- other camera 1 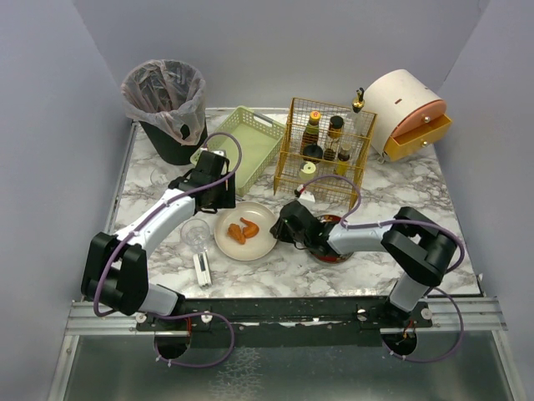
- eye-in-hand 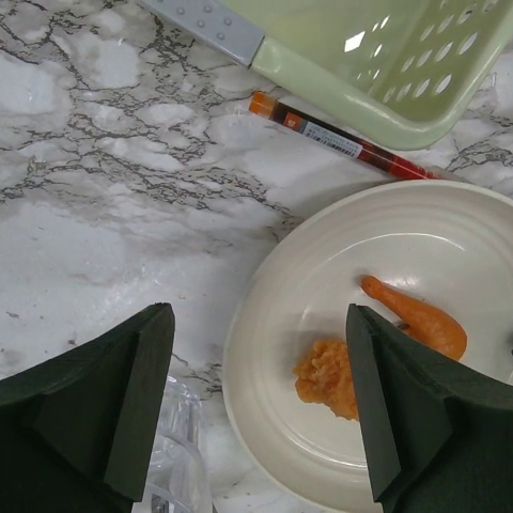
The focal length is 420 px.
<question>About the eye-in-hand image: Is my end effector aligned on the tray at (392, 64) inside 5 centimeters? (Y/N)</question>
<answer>N</answer>
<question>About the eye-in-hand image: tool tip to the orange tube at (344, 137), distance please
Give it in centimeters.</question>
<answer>~10 centimeters</answer>
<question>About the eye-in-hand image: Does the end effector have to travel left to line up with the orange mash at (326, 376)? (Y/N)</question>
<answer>N</answer>
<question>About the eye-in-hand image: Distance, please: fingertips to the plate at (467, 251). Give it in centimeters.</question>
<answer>~14 centimeters</answer>
